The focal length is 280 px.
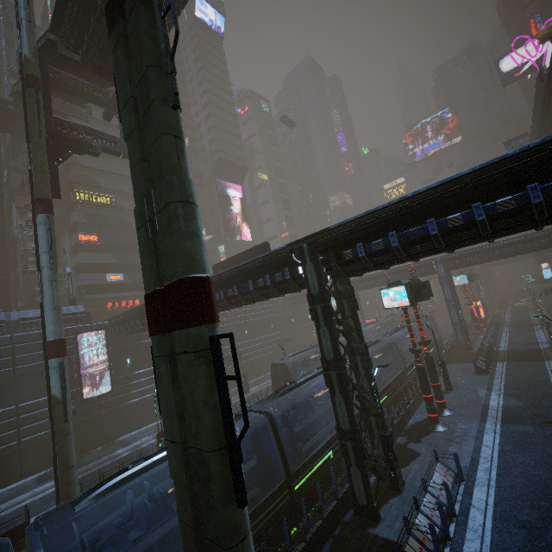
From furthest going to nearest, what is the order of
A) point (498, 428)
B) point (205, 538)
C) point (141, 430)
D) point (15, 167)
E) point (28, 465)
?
point (15, 167), point (141, 430), point (28, 465), point (498, 428), point (205, 538)

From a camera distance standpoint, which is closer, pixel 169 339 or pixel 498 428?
pixel 169 339

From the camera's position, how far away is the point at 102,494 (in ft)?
26.6

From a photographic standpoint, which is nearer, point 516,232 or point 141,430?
point 516,232

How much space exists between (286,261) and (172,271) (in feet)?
25.9

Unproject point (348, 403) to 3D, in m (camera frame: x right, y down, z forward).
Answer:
(3.10, 5.48, 11.89)

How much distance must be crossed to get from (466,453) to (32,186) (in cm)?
3031

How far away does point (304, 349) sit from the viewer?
27234mm

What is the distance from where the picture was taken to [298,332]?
53375 mm

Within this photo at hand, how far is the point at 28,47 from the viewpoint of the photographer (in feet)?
62.7

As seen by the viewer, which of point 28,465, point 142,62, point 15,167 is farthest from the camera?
point 15,167

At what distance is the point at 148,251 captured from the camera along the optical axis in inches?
279

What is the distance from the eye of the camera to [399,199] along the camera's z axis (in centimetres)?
955

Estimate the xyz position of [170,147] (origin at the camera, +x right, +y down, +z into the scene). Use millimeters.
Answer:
(-2529, -3086, 6605)

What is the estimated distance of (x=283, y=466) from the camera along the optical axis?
12.0 metres

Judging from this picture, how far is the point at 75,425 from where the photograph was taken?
25812 mm

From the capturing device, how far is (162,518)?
9.39 metres

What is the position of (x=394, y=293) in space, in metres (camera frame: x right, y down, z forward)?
(8.00, 1.19, 18.61)

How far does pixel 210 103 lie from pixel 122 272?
4549cm

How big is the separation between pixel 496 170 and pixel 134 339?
34007 millimetres

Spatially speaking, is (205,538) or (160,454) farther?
(160,454)

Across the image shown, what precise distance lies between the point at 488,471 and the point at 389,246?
38.8 feet

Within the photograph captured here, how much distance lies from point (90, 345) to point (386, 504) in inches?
1136
